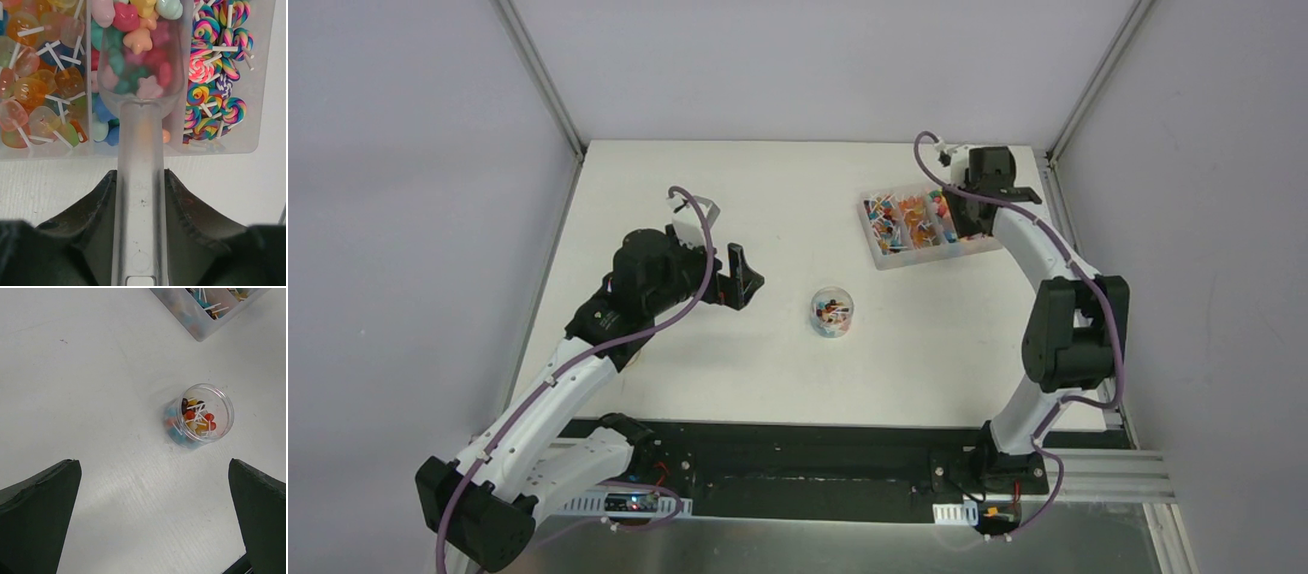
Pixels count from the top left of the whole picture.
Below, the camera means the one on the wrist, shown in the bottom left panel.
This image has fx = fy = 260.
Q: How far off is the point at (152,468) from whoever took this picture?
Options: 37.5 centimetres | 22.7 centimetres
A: 37.5 centimetres
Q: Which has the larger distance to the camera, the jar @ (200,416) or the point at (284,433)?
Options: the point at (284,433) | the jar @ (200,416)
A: the point at (284,433)
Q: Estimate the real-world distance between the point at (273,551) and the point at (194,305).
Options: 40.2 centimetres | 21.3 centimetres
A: 40.2 centimetres
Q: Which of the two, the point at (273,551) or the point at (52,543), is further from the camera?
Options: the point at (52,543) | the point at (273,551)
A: the point at (52,543)
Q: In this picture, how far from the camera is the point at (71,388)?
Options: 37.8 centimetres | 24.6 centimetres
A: 37.8 centimetres
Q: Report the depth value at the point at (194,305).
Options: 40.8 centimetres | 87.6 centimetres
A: 40.8 centimetres
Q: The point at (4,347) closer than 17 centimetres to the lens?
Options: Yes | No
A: No
